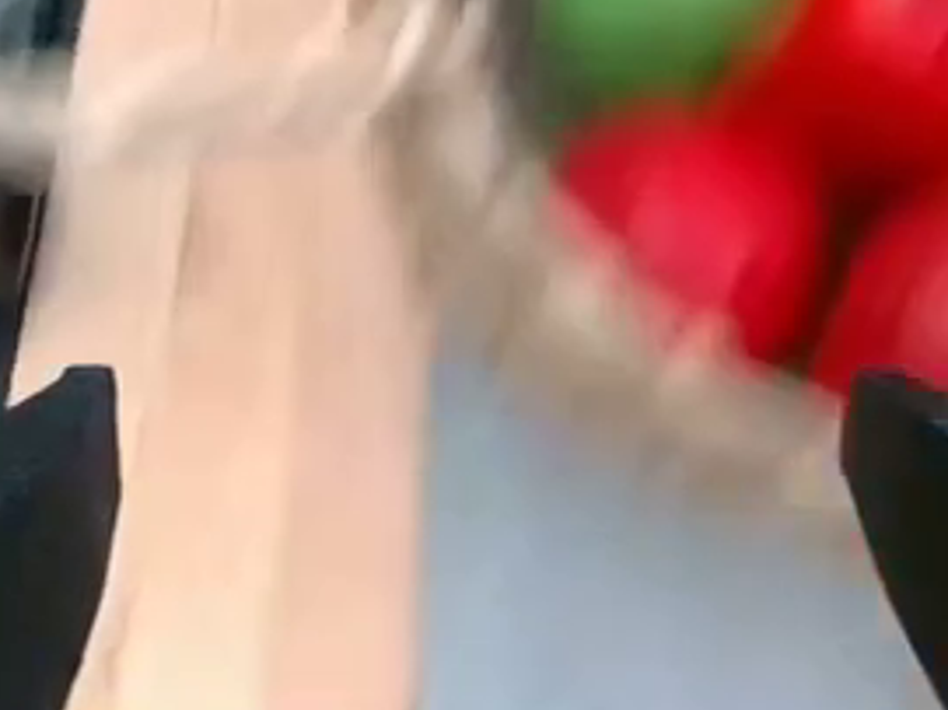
To get to the red apple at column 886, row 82 in this view, which way must the red fruit at column 708, row 208 slide, left or right?
Right.

Is the red fruit at column 708, row 208 down or up from the red apple, going by the image?
Down.

